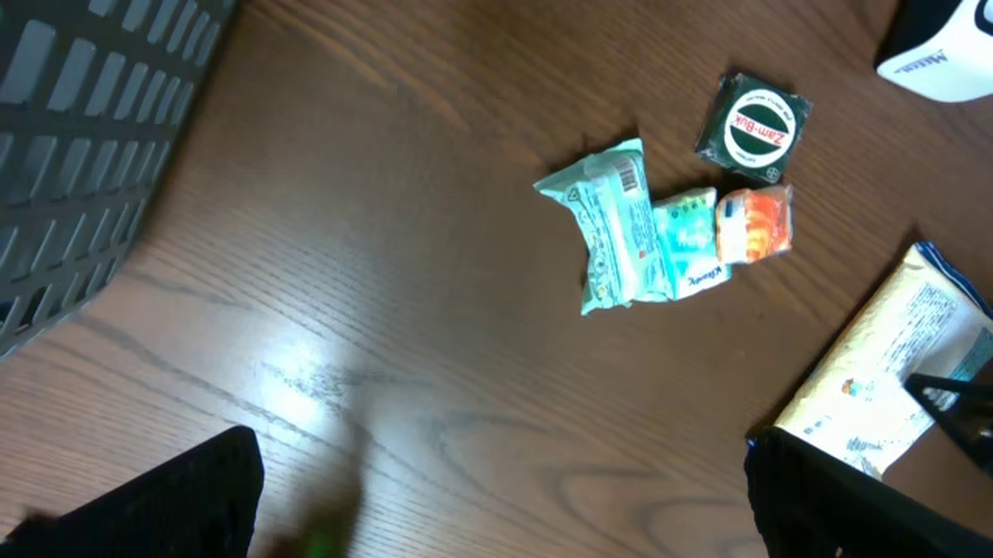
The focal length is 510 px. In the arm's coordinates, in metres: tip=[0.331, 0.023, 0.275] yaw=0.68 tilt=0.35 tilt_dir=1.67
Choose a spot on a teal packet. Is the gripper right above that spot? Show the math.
Teal packet: at (598, 186)
Spot straight below the gripper: (422, 261)
Gap right in the image ~ 0.118 m
Gap up in the image ~ 0.055 m
Image right, in the arm's axes = (cos(yaw), sin(yaw)) = (cos(0.68), sin(0.68)) = (0.778, 0.629)
Image up, in the arm's axes = (-sin(yaw), cos(yaw)) = (-0.629, 0.778)
Move = gap right * image right + gap up * image up = 0.118 * (0.778, 0.629) + 0.055 * (-0.629, 0.778) = (0.057, 0.117) m
Goal = tip + move = (0.331, 0.023) + (0.057, 0.117) = (0.388, 0.140) m
Distance to move = sqrt(0.057**2 + 0.117**2) = 0.130 m
Lined up (within 0.02 m)? 0.130 >= 0.02, so no
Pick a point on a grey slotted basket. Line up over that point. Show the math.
Grey slotted basket: at (104, 59)
Spot straight below the gripper: (422, 261)
Gap right in the image ~ -0.132 m
Gap up in the image ~ 0.100 m
Image right, in the arm's axes = (cos(yaw), sin(yaw)) = (cos(0.68), sin(0.68)) = (0.778, 0.629)
Image up, in the arm's axes = (-sin(yaw), cos(yaw)) = (-0.629, 0.778)
Move = gap right * image right + gap up * image up = -0.132 * (0.778, 0.629) + 0.100 * (-0.629, 0.778) = (-0.166, -0.005) m
Goal = tip + move = (0.331, 0.023) + (-0.166, -0.005) = (0.165, 0.018) m
Distance to move = sqrt((-0.166)**2 + (-0.005)**2) = 0.166 m
Lined up already (within 0.02 m)? 0.166 >= 0.02, so no
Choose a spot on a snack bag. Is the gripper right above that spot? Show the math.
Snack bag: at (753, 210)
Spot straight below the gripper: (422, 261)
Gap right in the image ~ 0.230 m
Gap up in the image ~ 0.041 m
Image right, in the arm's axes = (cos(yaw), sin(yaw)) = (cos(0.68), sin(0.68)) = (0.778, 0.629)
Image up, in the arm's axes = (-sin(yaw), cos(yaw)) = (-0.629, 0.778)
Move = gap right * image right + gap up * image up = 0.230 * (0.778, 0.629) + 0.041 * (-0.629, 0.778) = (0.153, 0.177) m
Goal = tip + move = (0.331, 0.023) + (0.153, 0.177) = (0.484, 0.200) m
Distance to move = sqrt(0.153**2 + 0.177**2) = 0.234 m
Lined up (within 0.02 m)? 0.234 >= 0.02, so no
